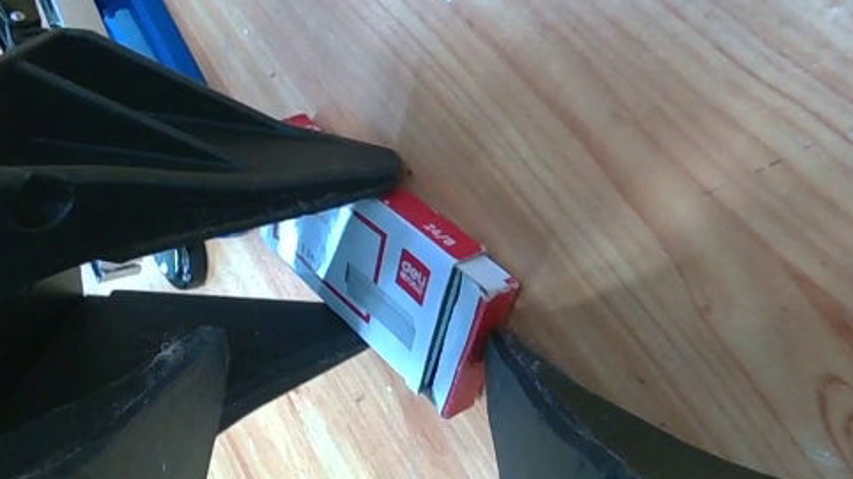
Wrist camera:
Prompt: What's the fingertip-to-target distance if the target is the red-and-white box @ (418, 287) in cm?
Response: 2 centimetres

